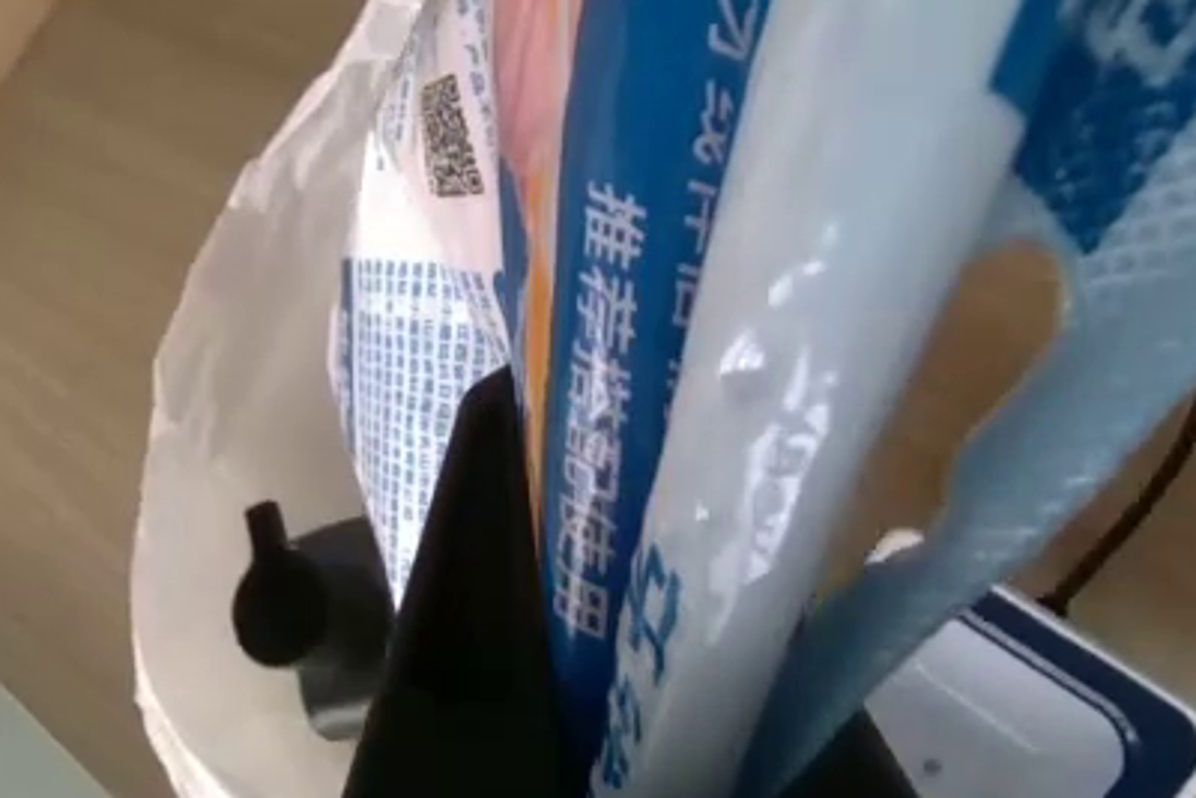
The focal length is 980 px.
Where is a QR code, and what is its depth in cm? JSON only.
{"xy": [444, 124], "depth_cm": 12.6}
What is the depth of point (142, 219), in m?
0.500
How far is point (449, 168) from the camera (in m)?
0.126
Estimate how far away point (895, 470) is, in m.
0.334
